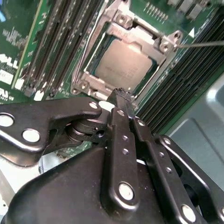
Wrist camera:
Query: Next, the distance between the cpu cover located at (x=146, y=39) and the surface at (x=7, y=96).
Result: 15.2cm
Query: What is the distance between the camera and the surface at (x=164, y=107)?
Result: 20.4cm
Query: What depth would a depth sensor at the camera report for the cpu cover located at (x=146, y=39)?
Result: 15.9cm
